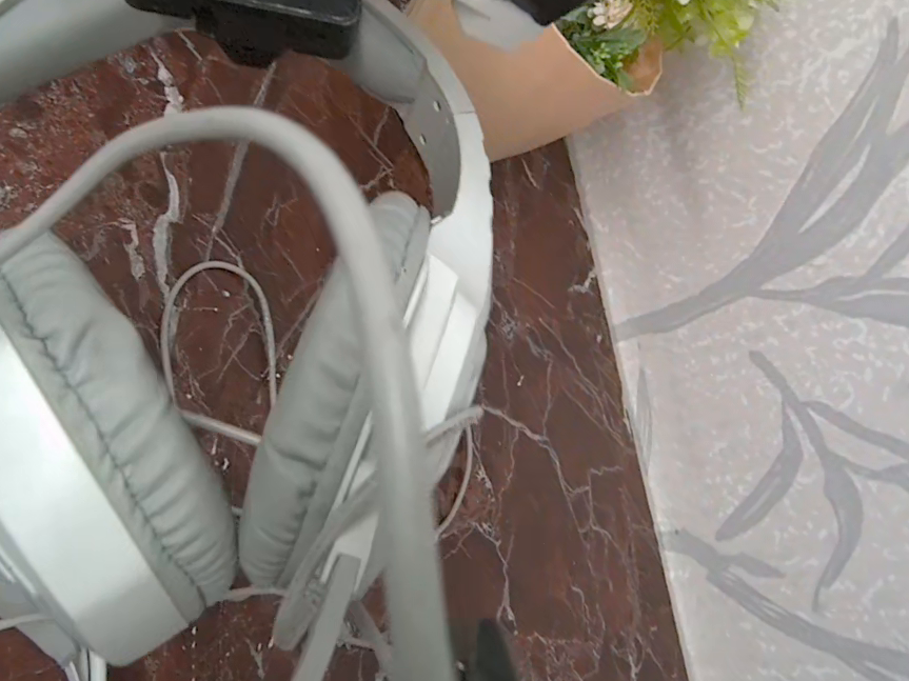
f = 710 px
Prompt: To drag the grey cushion at x=79, y=346 toward the middle of the image, which side of it do you hold, left or right?
Response: right

Prompt: Which way does the greyish-white headset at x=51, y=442 travel if it's shoved inward, toward the photo's middle, right or left?
Response: right

Prompt: Suppose the greyish-white headset gets bumped rightward in the photo. Does that move it toward the centre?
Response: yes

